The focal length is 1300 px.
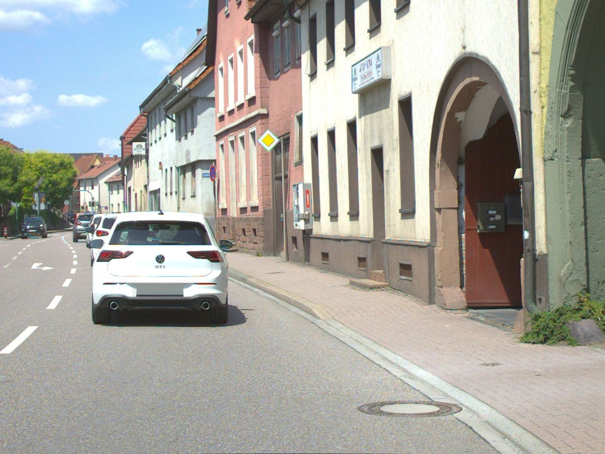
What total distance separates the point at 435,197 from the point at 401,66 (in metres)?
2.79

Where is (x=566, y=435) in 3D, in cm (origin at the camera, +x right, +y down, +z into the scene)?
(171, 133, 838)

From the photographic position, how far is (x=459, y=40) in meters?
16.9

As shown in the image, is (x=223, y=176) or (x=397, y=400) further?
(x=223, y=176)

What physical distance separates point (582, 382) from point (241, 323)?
674cm

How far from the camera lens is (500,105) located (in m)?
17.3

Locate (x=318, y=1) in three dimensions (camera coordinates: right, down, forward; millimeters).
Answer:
(358, -4929, 28478)

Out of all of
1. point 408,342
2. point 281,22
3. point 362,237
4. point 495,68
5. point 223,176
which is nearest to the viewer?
point 408,342

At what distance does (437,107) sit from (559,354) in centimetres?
656

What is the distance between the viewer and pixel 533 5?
1330 cm

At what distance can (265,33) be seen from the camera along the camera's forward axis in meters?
37.6

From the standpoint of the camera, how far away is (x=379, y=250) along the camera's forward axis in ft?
73.0

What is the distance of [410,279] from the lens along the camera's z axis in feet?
65.4

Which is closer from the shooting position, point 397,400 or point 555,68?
point 397,400

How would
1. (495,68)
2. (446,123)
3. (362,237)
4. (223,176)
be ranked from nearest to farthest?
(495,68) < (446,123) < (362,237) < (223,176)

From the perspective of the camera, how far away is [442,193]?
18027mm

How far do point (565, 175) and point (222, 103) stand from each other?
125 feet

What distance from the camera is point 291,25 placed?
34.7 m

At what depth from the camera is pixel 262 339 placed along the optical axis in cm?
1478

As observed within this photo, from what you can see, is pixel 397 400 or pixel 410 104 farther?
pixel 410 104

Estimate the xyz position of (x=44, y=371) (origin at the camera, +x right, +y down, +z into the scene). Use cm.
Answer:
(-233, 130, 1172)

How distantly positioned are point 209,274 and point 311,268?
1160 cm

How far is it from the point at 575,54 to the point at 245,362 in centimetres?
444
